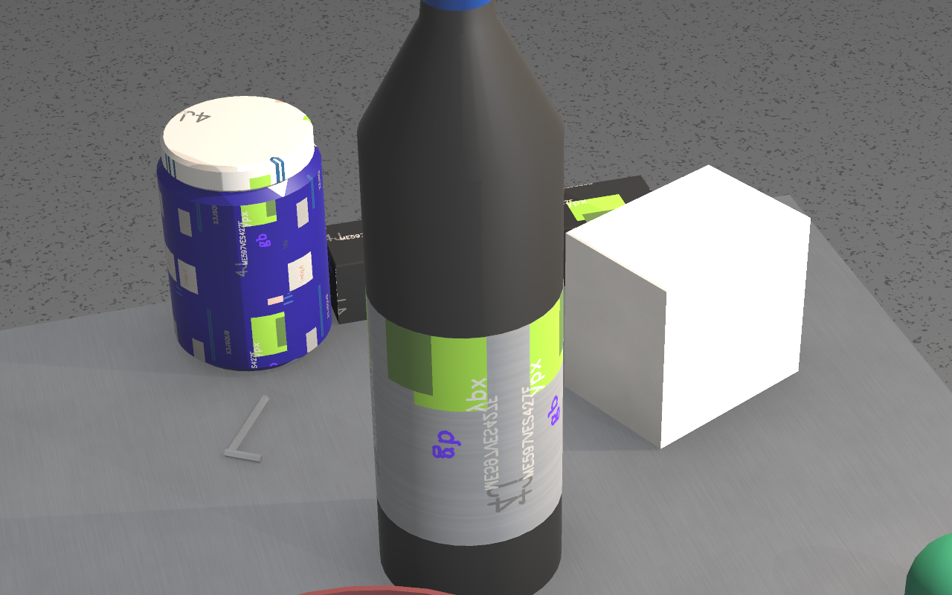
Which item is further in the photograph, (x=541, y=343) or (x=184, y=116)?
(x=184, y=116)

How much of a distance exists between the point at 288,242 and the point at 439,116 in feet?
0.88

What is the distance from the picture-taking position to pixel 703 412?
1112 mm

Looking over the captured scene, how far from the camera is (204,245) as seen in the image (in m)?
1.12

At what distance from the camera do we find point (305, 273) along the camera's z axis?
114.1cm

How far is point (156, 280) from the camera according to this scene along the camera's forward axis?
2.72m

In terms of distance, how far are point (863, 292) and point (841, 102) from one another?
6.270 feet

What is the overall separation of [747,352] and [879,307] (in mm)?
127

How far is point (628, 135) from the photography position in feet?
9.89

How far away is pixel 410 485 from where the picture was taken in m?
0.97

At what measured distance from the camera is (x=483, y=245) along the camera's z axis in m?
0.89

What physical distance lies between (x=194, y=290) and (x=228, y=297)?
2.0 cm

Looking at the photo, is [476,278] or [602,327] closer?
[476,278]

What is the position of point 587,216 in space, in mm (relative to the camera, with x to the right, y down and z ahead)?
(64, -46, 1217)

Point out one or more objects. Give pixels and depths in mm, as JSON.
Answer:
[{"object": "jar", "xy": [245, 232], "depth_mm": 1109}, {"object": "hex key", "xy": [242, 434], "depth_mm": 1111}]

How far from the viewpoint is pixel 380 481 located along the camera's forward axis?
992 millimetres

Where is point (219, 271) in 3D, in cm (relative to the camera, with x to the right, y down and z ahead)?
(-13.4, -1.4, 112.3)

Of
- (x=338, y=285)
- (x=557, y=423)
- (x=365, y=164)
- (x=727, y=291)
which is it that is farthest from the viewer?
(x=338, y=285)
